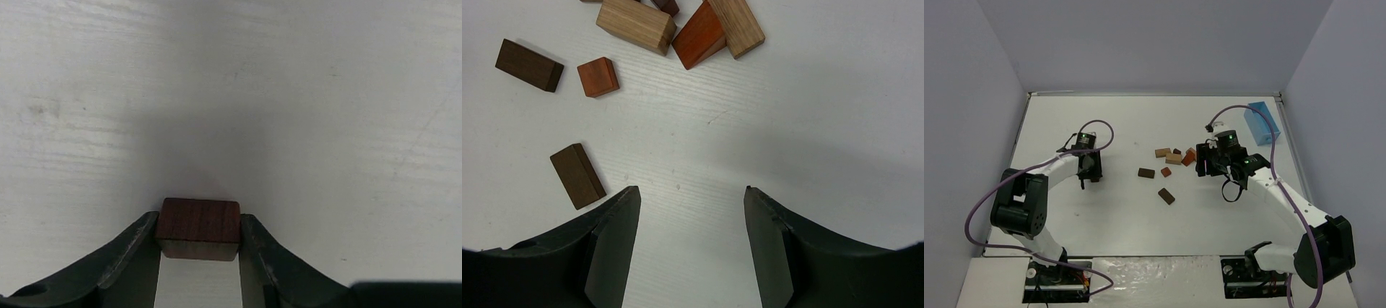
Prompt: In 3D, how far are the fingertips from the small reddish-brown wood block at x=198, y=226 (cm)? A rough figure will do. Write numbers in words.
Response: two centimetres

